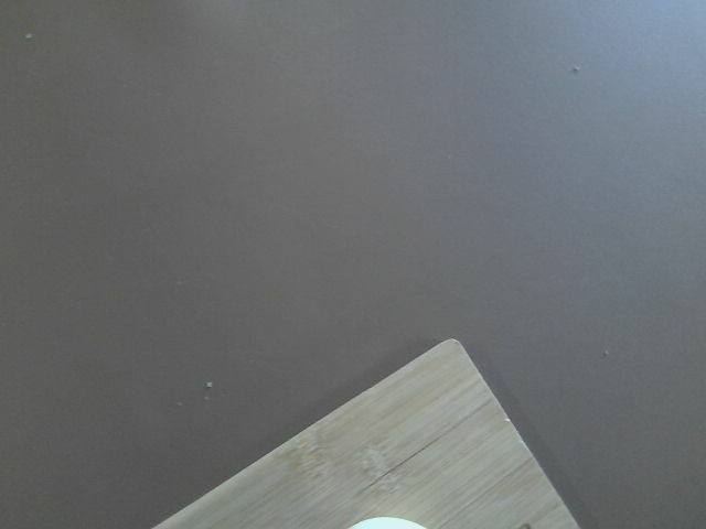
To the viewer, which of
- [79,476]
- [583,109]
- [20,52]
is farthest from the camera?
[583,109]

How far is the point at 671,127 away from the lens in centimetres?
31.3

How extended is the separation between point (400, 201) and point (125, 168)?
14.3 centimetres

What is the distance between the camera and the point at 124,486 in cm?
22.3

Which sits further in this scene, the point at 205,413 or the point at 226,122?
the point at 226,122

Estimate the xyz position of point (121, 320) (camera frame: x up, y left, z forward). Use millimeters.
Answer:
(-25, 109, 241)

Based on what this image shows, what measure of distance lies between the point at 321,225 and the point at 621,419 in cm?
18.2

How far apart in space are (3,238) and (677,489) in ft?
1.152

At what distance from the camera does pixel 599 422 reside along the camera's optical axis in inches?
10.16

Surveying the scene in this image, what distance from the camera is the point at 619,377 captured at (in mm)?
266

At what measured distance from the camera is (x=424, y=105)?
0.295 m

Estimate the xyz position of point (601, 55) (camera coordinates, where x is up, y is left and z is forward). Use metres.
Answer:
(0.133, -0.156, 0.321)

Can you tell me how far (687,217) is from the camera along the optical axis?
297 mm

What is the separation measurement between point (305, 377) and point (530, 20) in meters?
0.259

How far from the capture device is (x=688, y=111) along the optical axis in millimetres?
318

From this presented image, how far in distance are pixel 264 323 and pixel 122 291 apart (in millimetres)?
69

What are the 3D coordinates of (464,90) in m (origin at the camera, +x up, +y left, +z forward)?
(0.104, -0.065, 0.301)

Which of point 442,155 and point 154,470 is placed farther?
point 442,155

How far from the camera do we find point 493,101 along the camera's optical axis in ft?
0.989

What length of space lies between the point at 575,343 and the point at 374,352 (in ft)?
0.349

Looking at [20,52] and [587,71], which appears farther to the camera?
[587,71]

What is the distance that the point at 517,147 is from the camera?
0.295 metres

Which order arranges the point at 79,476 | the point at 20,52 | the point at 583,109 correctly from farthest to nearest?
the point at 583,109
the point at 20,52
the point at 79,476
